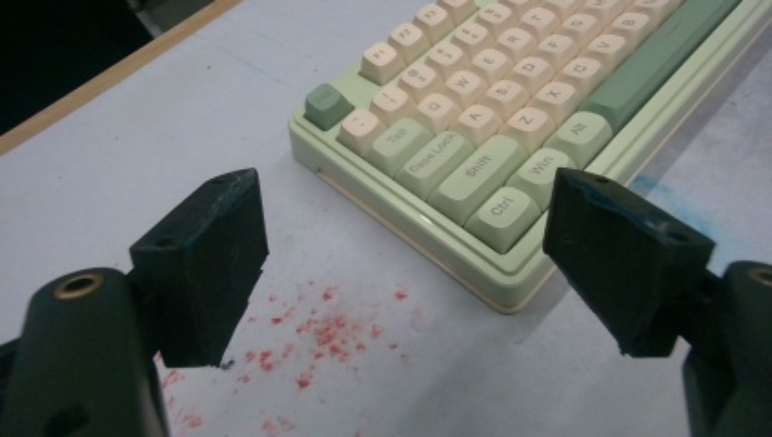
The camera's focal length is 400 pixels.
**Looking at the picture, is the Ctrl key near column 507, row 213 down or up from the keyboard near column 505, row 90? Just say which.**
down

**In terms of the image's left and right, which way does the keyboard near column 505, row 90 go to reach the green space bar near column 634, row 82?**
right

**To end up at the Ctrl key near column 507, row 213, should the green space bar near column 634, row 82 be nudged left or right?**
left

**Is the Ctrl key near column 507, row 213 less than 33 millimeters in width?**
yes

